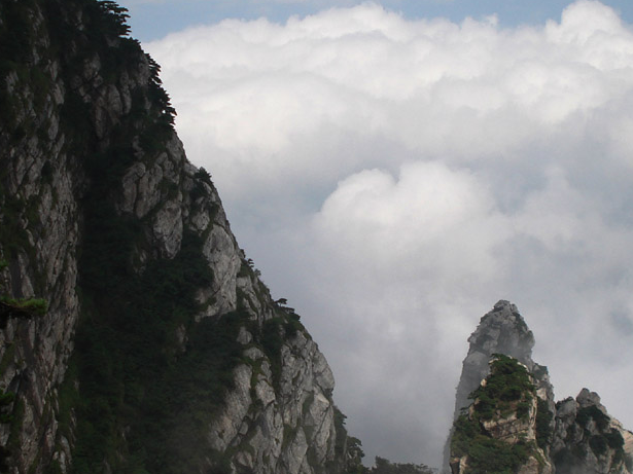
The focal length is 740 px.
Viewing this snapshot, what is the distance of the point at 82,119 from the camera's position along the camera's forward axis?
265 feet

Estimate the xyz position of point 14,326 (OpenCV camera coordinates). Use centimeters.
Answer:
(-2375, 709, 5874)

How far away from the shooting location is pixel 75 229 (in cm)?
7669

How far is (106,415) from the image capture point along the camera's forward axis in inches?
2849

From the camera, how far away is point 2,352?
55184 millimetres

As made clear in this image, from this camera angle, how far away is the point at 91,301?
78164 mm

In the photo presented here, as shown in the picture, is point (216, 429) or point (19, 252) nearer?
point (19, 252)

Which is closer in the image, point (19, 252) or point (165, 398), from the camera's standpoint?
point (19, 252)

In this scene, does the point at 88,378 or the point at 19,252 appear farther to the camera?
the point at 88,378

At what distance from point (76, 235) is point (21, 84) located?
17.7m

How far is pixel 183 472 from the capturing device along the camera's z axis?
245ft

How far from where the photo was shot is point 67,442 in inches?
2636

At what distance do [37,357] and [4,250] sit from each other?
34.7ft

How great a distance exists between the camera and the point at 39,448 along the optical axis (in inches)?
2417

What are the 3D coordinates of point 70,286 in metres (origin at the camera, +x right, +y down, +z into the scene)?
(-23.83, 4.83, 72.21)

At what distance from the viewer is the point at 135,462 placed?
72.6m

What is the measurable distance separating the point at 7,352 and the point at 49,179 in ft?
64.4

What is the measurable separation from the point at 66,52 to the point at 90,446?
40.6m

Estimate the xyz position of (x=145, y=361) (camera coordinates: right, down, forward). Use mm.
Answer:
(-18462, 13509, 80093)

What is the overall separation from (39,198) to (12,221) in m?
6.73

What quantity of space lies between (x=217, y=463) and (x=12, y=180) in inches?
1402
